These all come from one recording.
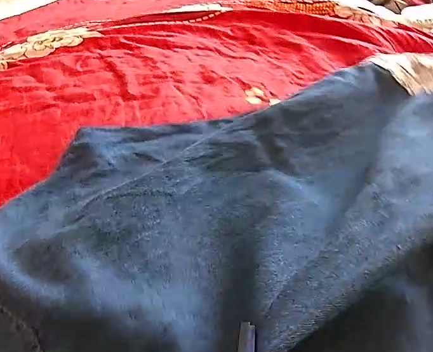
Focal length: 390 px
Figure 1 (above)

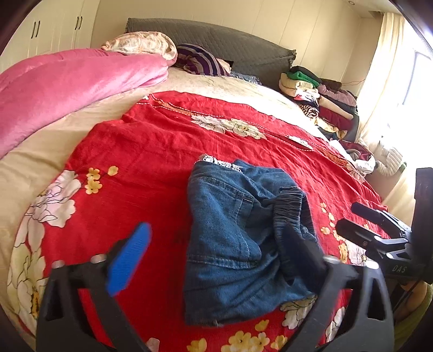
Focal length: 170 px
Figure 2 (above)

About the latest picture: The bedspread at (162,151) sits 26 cm from the camera.
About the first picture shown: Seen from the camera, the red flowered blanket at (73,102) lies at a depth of 31 cm.
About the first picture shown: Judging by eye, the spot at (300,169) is 21 cm from the camera.
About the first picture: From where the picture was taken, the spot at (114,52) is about 40 cm away.
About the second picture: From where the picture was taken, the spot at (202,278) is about 11 cm away.
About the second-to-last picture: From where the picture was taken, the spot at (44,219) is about 18 cm away.
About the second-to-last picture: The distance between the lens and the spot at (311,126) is 24 cm.
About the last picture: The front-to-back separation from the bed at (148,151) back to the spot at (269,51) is 121 cm.
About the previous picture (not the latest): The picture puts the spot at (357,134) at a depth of 23 cm.
